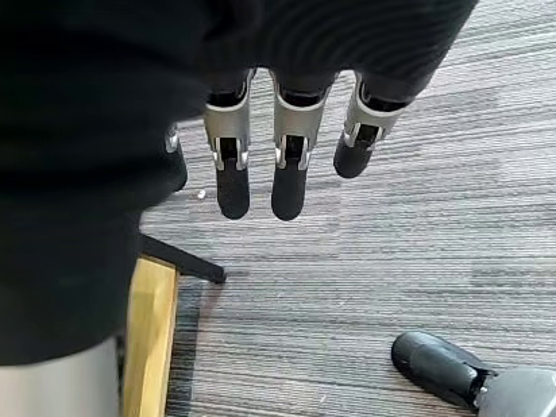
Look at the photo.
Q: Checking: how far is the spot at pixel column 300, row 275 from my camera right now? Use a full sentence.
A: The range from the camera to the spot at pixel column 300, row 275 is 59.9 centimeters.
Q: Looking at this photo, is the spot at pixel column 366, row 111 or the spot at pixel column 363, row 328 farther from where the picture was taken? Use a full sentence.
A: Of the two, the spot at pixel column 366, row 111 and the spot at pixel column 363, row 328, the farther is the spot at pixel column 363, row 328.
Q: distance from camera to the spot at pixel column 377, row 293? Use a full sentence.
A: As far as I can tell, the spot at pixel column 377, row 293 is 55.3 centimeters from the camera.
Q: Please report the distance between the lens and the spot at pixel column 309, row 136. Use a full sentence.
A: The spot at pixel column 309, row 136 is at a depth of 14.0 centimeters.
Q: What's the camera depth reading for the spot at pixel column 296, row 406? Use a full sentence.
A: Seen from the camera, the spot at pixel column 296, row 406 lies at a depth of 54.4 centimeters.
